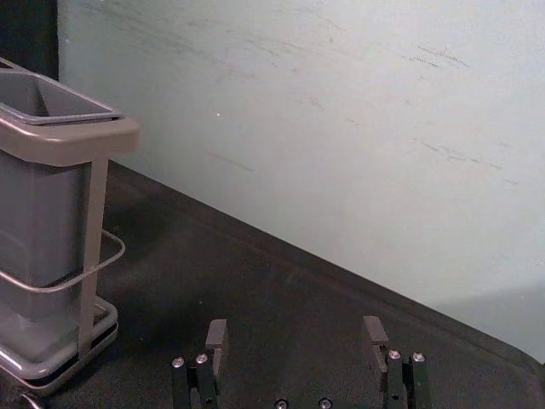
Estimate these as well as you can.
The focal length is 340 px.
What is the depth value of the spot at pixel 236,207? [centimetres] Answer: I'd estimate 78.9 cm.
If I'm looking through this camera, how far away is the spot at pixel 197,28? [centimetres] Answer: 66.6 cm or so.
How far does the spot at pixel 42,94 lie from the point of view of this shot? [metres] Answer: It's roughly 0.183 m from the lens.
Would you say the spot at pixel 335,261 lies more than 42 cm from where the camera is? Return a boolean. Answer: true
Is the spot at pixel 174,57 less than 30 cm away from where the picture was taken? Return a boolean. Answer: false
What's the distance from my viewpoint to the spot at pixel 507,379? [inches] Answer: 14.0 in from the camera.
